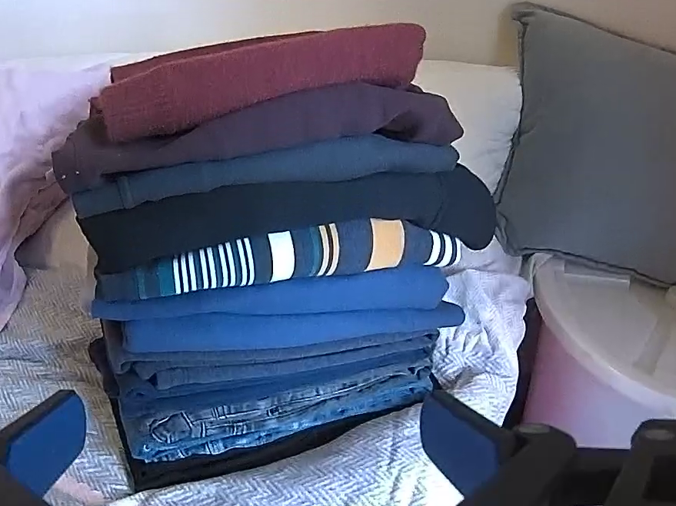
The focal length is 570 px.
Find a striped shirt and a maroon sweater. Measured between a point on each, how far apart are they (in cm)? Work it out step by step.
Striped shirt: at (361, 245), depth: about 47.7 cm
Maroon sweater: at (172, 93), depth: about 41.2 cm
Difference across the image: about 18.8 cm
Depth difference = 47.7 - 41.2 = 6.5 cm
Total distance = sqrt(difference across the image^2 + depth difference^2) = sqrt(18.8^2 + 6.5^2) = 19.9 cm
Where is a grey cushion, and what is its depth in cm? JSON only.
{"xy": [617, 169], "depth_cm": 71.3}
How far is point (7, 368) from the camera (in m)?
0.684
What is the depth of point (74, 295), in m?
0.749
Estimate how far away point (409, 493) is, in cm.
48.0
